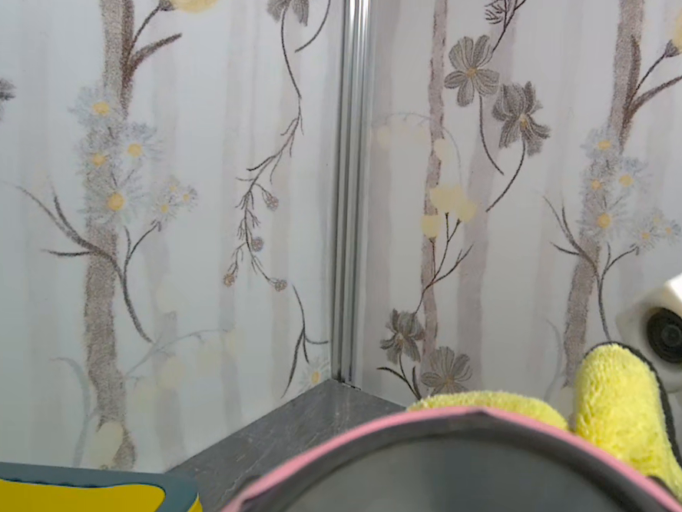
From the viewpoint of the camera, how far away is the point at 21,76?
56.5 cm

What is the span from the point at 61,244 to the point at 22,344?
98 millimetres

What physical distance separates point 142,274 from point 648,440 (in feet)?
2.117

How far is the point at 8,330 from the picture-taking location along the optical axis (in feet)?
1.959

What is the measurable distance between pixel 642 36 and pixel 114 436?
0.807 meters

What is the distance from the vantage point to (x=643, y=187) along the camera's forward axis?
24.79 inches

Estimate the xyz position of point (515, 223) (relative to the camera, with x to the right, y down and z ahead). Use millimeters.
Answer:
(269, -46, 747)

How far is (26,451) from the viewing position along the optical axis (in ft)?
2.056

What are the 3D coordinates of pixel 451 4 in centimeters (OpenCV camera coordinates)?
(17.2, -36.4, 75.6)

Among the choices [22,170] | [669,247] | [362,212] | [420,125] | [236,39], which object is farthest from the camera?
[362,212]

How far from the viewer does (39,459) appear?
637 mm

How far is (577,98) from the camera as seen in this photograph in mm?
664

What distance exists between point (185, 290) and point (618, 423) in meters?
0.668

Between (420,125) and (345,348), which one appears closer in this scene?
(420,125)

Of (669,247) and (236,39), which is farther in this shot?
(236,39)

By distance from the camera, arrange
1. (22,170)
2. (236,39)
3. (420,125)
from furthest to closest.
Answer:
(420,125), (236,39), (22,170)

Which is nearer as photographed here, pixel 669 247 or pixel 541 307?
pixel 669 247

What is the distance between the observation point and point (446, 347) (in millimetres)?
852

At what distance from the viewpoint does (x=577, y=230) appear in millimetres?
693

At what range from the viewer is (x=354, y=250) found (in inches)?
36.19

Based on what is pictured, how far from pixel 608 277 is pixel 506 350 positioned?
19.6 centimetres

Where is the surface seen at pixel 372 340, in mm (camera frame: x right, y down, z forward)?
(66, 139, 939)

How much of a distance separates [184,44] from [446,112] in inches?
14.64
